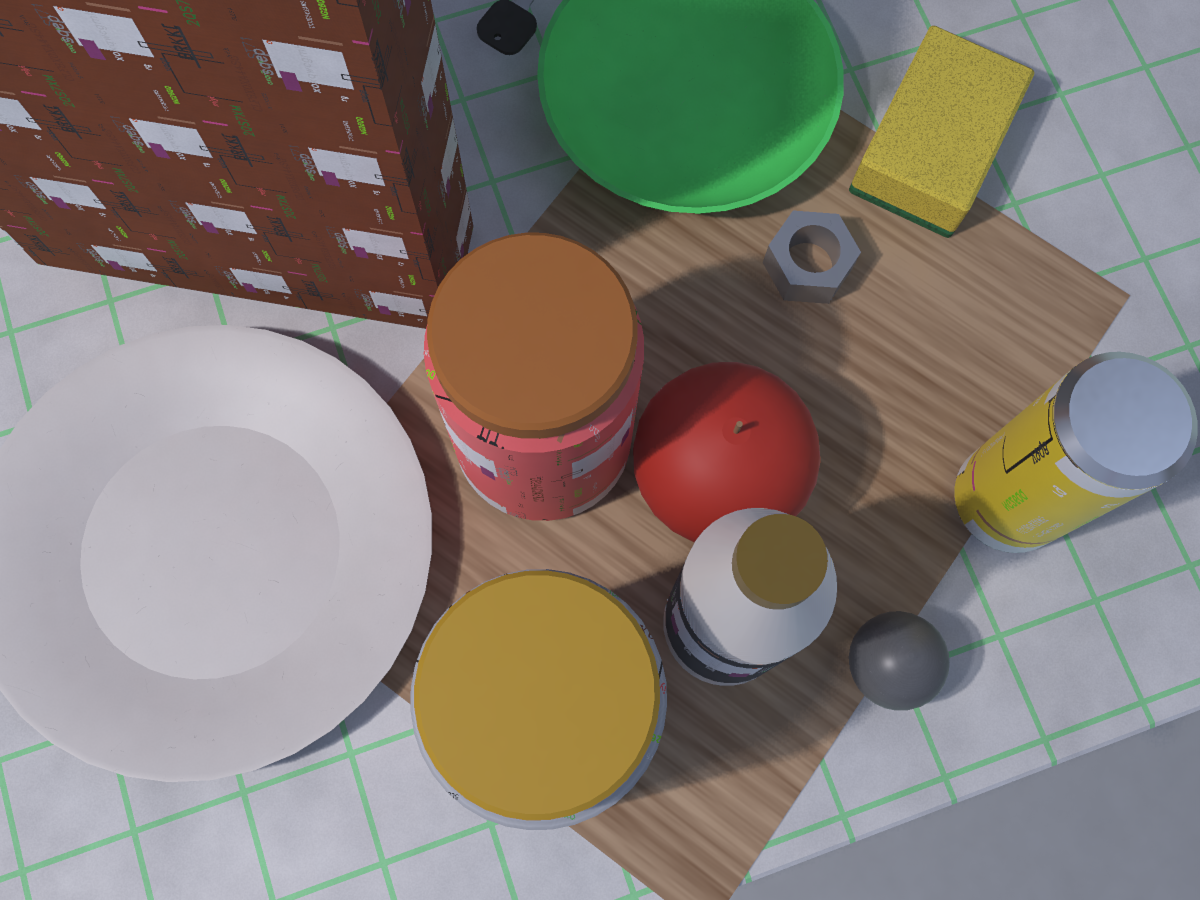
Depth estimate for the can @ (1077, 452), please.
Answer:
Roughly 44.8 cm.
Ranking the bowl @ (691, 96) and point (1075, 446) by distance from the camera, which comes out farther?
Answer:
The bowl @ (691, 96).
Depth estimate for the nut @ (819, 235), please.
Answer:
Roughly 60.2 cm.
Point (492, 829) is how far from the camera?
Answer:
Roughly 53.7 cm.
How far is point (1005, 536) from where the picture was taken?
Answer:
Roughly 54.6 cm.
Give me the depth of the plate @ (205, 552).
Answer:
Roughly 56.2 cm.
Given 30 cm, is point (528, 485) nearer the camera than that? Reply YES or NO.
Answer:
NO.
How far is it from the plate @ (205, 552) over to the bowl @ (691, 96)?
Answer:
Roughly 32.8 cm.
